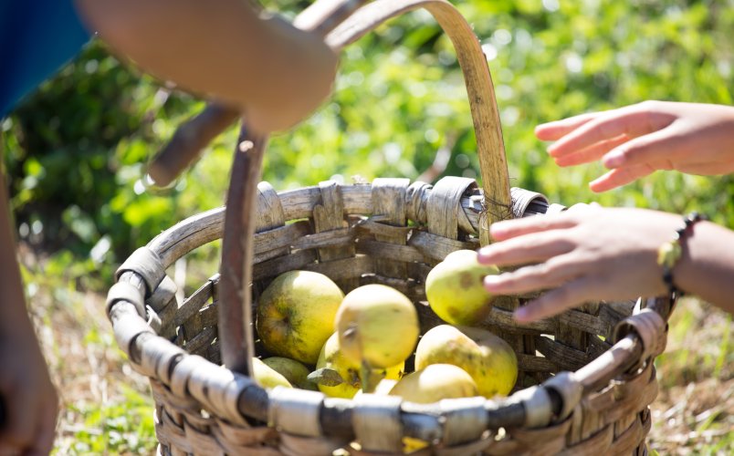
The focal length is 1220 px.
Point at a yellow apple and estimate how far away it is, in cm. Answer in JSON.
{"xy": [471, 357], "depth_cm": 88.9}
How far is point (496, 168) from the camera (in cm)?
95.6
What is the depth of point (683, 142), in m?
0.901
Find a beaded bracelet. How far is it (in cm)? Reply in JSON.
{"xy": [676, 252], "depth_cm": 74.8}
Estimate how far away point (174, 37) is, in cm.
64.4
